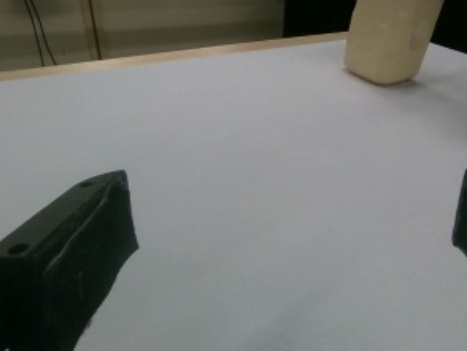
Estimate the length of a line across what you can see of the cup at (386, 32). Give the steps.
Real size ≈ 9.3 cm
Opposite edges: (351, 24), (427, 42)
Apparent size = √((427 - 351)² + (42 - 24)²) = 78 px
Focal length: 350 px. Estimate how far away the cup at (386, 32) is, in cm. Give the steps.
Distance from the camera = focal length · real size / apparent size = 350 · 9.3 / 78 = 41.7 cm
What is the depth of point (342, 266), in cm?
19.5
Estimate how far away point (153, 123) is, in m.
0.310
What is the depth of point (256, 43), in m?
0.608
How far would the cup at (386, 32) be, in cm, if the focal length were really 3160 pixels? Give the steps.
Distance from the camera = focal length · real size / apparent size = 3160 · 9.3 / 78 = 376.8 cm
